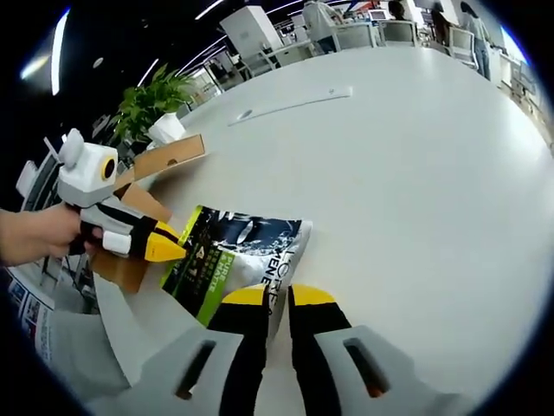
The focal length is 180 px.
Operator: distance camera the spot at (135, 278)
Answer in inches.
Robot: It's 7.9 in away.
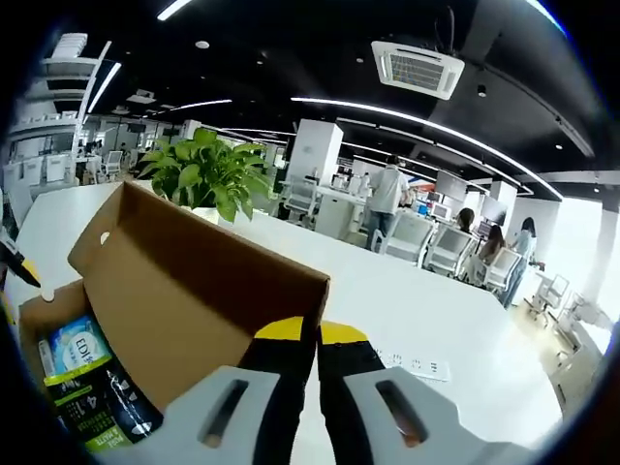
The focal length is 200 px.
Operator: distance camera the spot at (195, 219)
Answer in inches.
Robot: It's 5.4 in away.
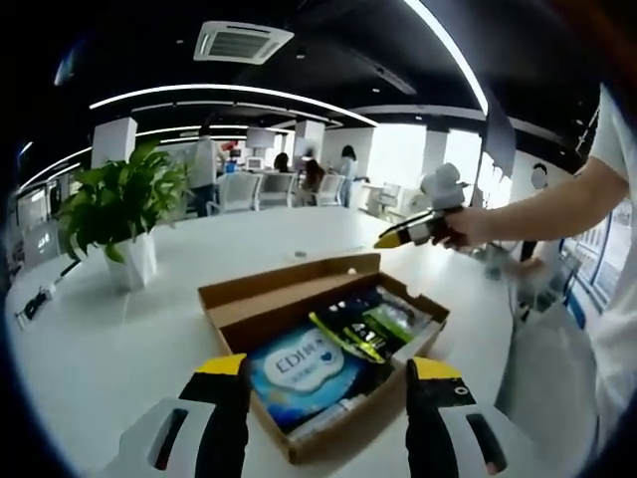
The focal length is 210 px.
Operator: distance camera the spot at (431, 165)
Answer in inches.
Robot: It's 157.4 in away.
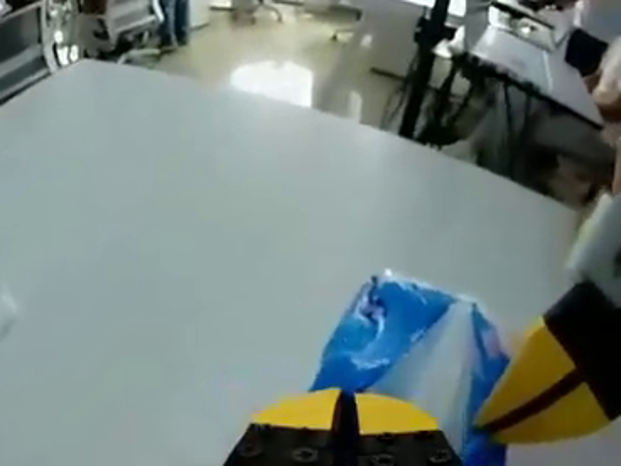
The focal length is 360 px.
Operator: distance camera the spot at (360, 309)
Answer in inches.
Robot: It's 6.3 in away.
